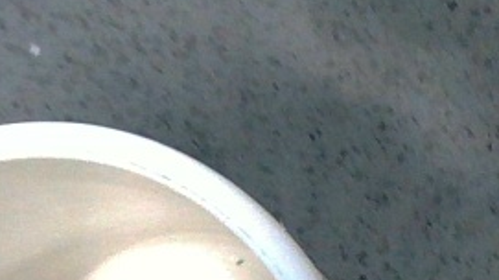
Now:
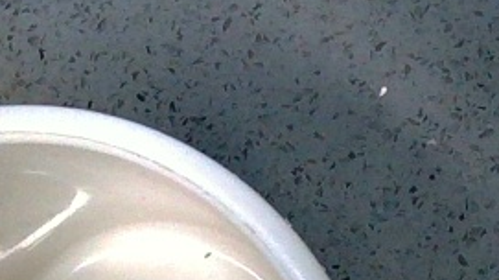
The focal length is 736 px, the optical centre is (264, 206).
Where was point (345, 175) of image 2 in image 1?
hidden
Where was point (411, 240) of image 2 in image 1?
hidden
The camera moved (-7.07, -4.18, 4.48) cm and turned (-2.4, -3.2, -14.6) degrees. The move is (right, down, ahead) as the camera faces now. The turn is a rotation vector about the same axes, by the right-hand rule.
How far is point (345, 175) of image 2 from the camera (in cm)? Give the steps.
In image 1: hidden, so can't triangulate
Estimated depth ≈ 19.4 cm
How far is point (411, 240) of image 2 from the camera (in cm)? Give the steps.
In image 1: hidden, so can't triangulate
Estimated depth ≈ 18.8 cm
